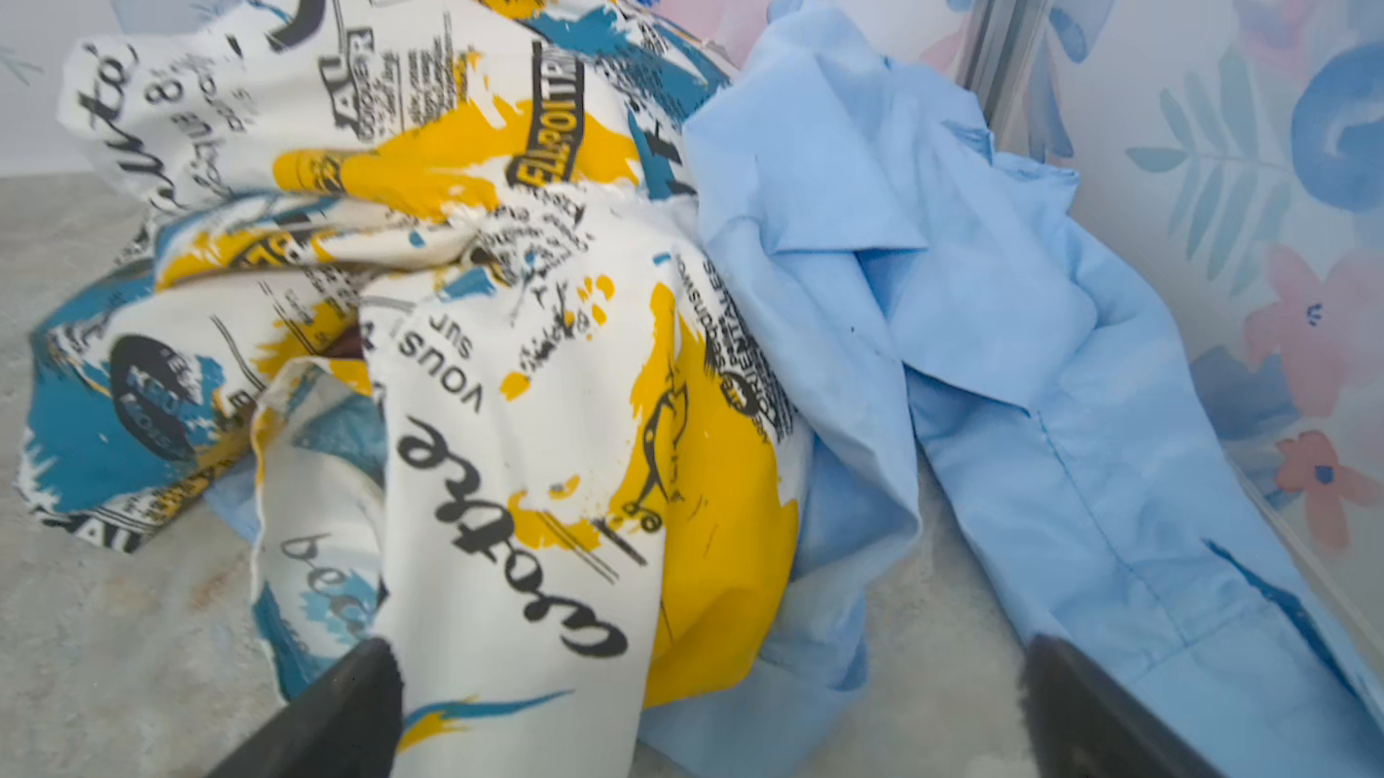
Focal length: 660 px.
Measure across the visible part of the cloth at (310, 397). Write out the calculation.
Real span ≈ 26.0 cm
Endpoints: (35, 365), (809, 457)
Span in the image = √((809 - 35)² + (457 - 365)²) = 779 px
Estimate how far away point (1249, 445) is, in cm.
32.2
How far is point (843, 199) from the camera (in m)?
0.225
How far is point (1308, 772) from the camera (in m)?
0.189
